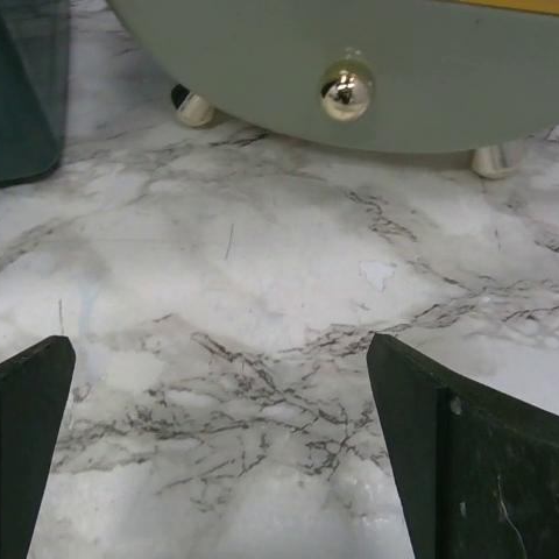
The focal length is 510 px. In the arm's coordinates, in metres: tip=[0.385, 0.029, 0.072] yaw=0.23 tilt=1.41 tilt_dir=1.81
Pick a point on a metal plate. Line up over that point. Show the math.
Metal plate: pixel (488, 72)
Going straight down, the gripper lands at: (227, 405)
Gap right in the image ≈ 0.100 m
Gap up in the image ≈ 0.100 m
Image right, in the arm's axes = (cos(yaw), sin(yaw)) = (cos(0.23), sin(0.23)) = (0.974, 0.228)
Image up, in the arm's axes = (-sin(yaw), cos(yaw)) = (-0.228, 0.974)
Move = gap right × image right + gap up × image up = 0.100 × (0.974, 0.228) + 0.100 × (-0.228, 0.974) = (0.075, 0.120) m
Goal = tip + move = (0.385, 0.029) + (0.075, 0.120) = (0.460, 0.149) m
Length of the move = √(0.075² + 0.120²) = 0.142 m
Lined up already (within 0.02 m)? 0.142 ≥ 0.02, so no
